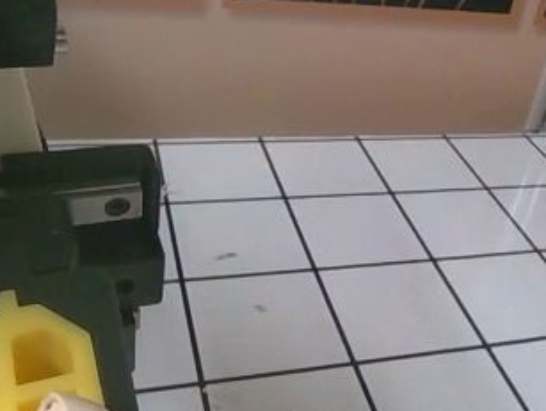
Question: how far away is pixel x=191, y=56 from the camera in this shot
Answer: Somewhere near 72.2 centimeters.

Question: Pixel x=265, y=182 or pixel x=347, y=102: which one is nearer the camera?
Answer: Pixel x=265, y=182, I think.

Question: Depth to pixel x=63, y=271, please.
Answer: Its depth is about 14.7 centimeters.

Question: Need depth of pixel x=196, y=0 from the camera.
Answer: 69.6 centimeters, roughly.

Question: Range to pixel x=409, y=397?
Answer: It's 43.6 centimeters away.

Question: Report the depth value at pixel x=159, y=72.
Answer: Depth: 72.4 centimeters.

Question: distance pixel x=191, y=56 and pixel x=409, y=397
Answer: Around 42.7 centimeters.

